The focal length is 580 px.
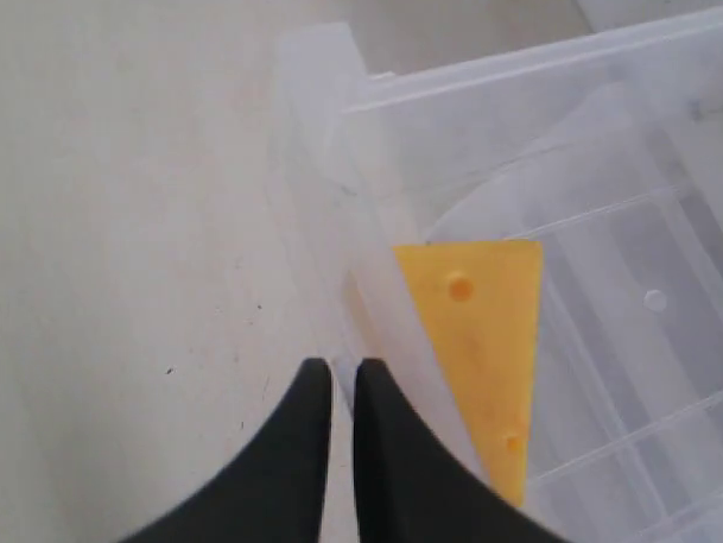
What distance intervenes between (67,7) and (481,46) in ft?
0.92

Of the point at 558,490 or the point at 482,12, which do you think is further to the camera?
the point at 482,12

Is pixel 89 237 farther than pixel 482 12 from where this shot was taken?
No

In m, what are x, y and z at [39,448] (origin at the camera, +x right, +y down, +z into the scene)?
(-0.131, 0.072, 0.242)

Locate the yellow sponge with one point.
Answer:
(476, 329)

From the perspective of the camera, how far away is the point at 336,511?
0.28m

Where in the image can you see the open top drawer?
(500, 140)

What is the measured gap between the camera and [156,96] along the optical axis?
0.32 metres

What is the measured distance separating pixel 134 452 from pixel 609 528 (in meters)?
0.23

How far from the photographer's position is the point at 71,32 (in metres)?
0.32

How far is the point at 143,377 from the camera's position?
266 mm

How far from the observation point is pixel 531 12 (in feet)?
1.56

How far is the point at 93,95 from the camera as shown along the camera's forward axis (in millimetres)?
306

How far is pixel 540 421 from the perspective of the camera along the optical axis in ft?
1.01

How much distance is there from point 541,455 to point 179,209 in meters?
0.22

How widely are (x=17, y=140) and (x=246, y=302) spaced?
136mm

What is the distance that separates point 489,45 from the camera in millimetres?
439

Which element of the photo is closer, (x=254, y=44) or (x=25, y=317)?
(x=25, y=317)

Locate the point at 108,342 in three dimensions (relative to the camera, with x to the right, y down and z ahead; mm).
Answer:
(-114, 32, 266)
